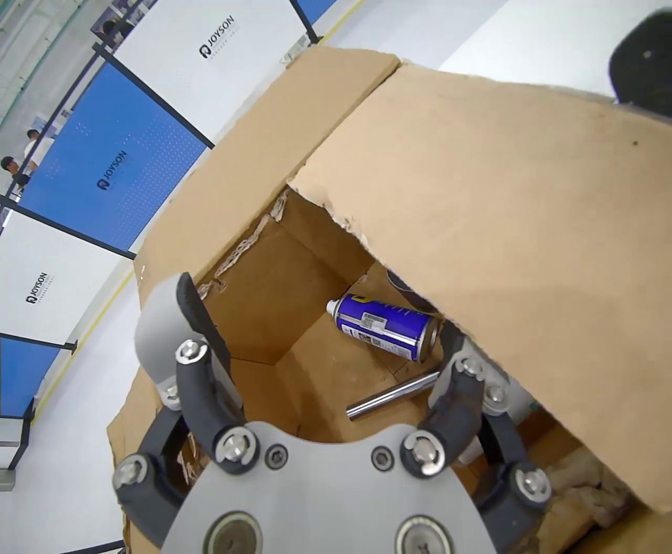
| point (108,366) camera depth (feet) | 7.0 |
| point-to-point distance point (87,446)–point (100,392) (feet) | 1.4 |
| real distance point (93,358) to point (180,96) (feet) | 8.6 |
| farther one between point (93,358) and point (100,392) | point (93,358) |
| camera depth of point (171,148) (feet) | 7.5 |
| point (180,96) depth from viewpoint (feet) | 6.9 |
